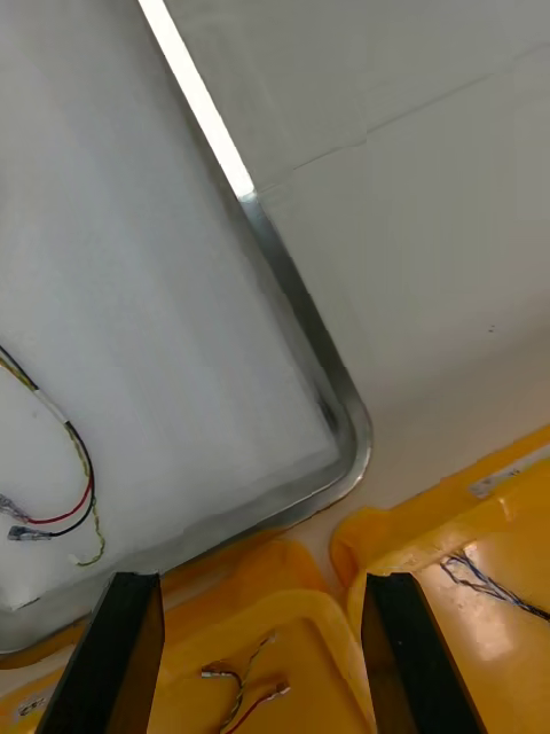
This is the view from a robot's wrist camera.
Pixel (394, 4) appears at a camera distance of 10.2 inches.
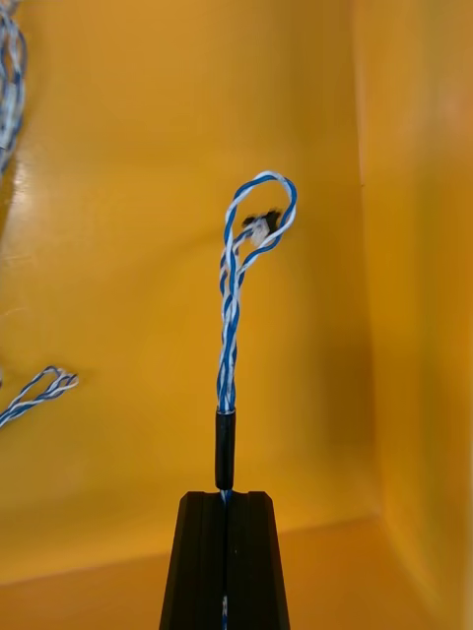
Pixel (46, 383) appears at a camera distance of 7.0 inches.
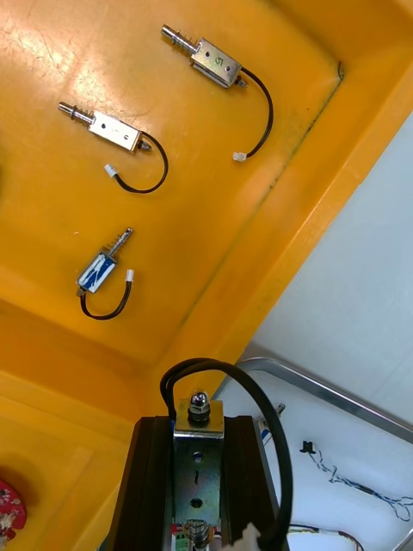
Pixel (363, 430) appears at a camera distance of 13.1 inches.
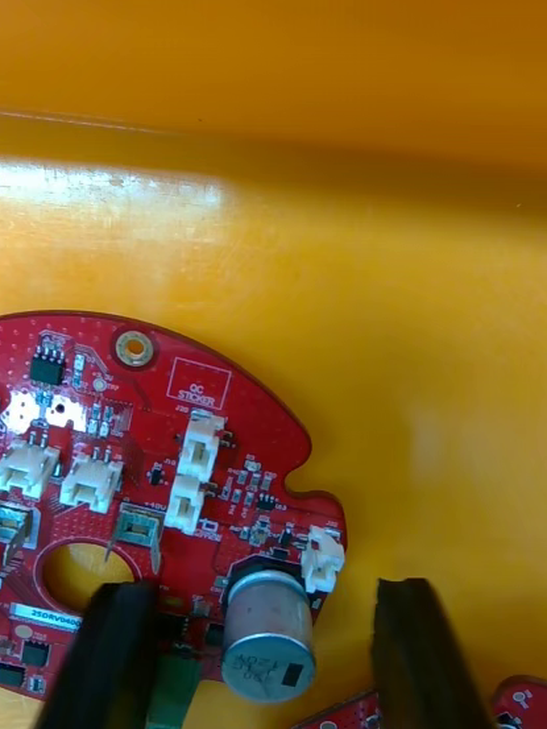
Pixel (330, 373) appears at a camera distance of 4.0 inches.
